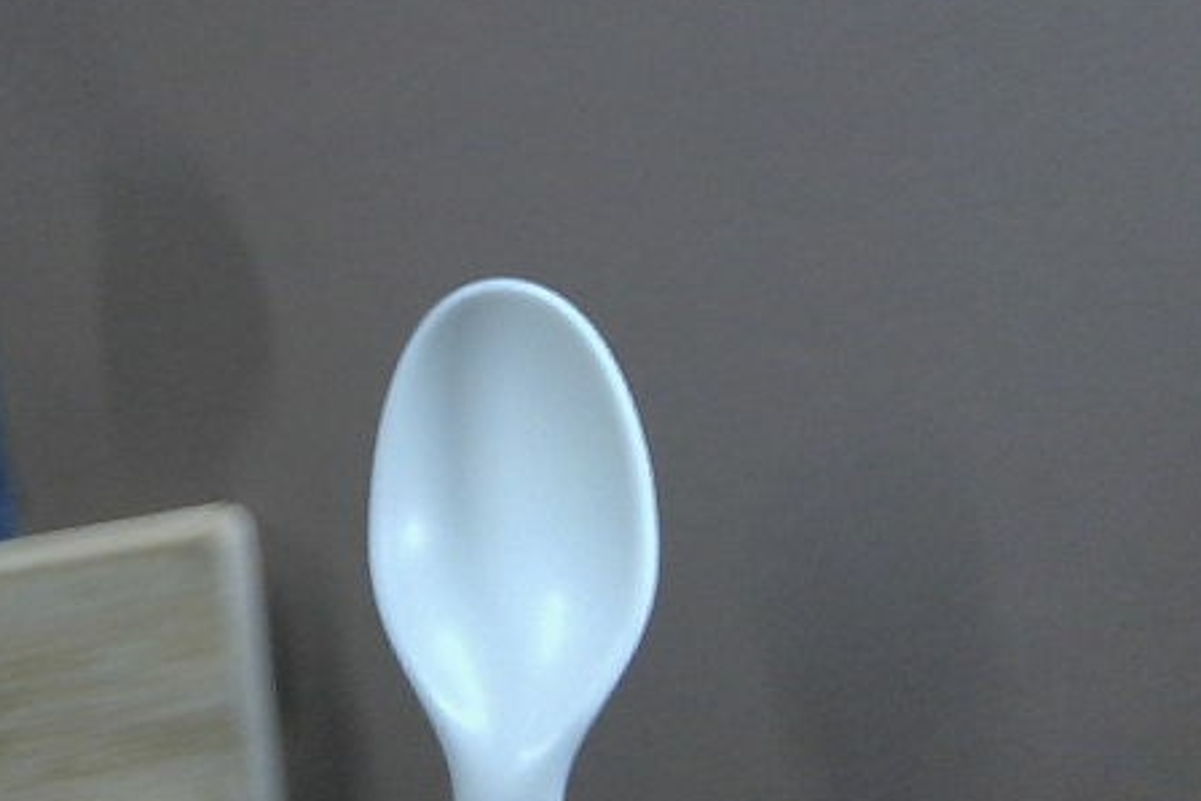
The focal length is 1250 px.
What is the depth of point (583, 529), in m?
0.158
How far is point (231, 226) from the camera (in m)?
0.213
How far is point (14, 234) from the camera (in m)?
0.211
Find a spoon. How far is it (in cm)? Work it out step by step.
Location: (510, 483)
Endpoints: (373, 592), (652, 592)
Span in pixels = 652 − 373 = 279 px
Physical span ≈ 3.5 cm
Distance = focal length × physical span ÷ span in pixels = 1250 × 3.5 ÷ 279 = 15.7 cm
